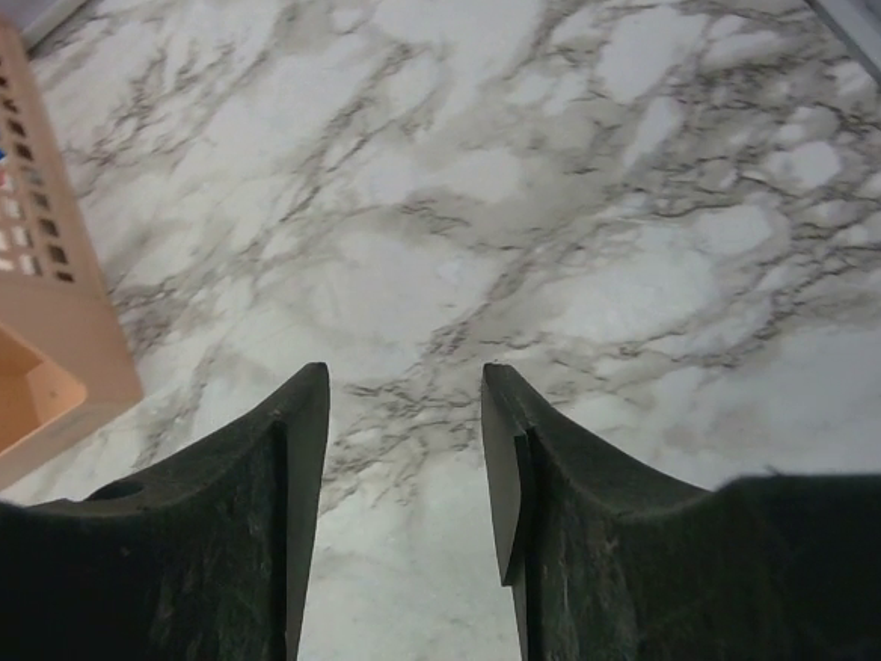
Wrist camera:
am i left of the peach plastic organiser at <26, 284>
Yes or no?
no
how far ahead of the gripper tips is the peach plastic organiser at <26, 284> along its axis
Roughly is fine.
About 14 centimetres, forward only.
